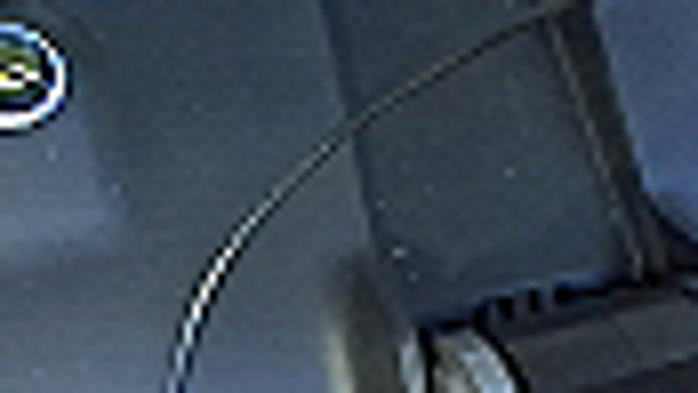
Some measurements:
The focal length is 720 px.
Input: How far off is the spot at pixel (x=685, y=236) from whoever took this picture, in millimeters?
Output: 461 millimeters.
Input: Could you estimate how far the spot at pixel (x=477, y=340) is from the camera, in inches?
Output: 13.9 inches.
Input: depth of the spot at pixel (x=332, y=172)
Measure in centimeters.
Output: 43.1 centimeters.
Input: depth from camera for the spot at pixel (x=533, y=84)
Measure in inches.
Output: 20.2 inches.
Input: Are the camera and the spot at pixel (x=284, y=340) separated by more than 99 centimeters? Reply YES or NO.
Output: NO.
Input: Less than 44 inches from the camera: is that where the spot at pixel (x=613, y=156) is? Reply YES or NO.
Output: YES.
